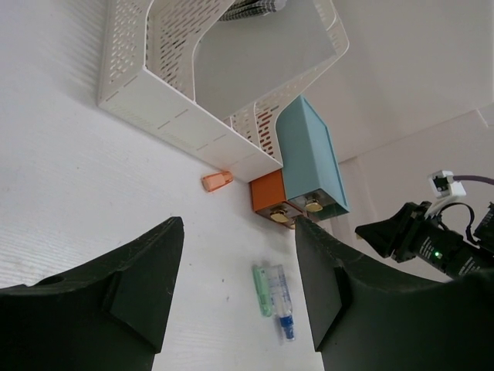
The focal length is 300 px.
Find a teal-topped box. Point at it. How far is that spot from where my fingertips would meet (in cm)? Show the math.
Where the fingertips would meet: pixel (237, 222), depth ≈ 14.9 cm
Teal-topped box: pixel (312, 181), depth ≈ 54.3 cm
Forward = object depth − fingertip depth = 54.3 − 14.9 = 39.4 cm
Right of the fingertips ≈ 12.1 cm
Down from the fingertips ≈ -3.2 cm
Straight-line distance = √(forward² + right² + down²) = √(39.4² + 12.1² + (-3.2)²) = 41.3 cm
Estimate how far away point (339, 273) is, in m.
0.078
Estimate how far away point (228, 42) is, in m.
0.471
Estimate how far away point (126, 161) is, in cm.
37.9
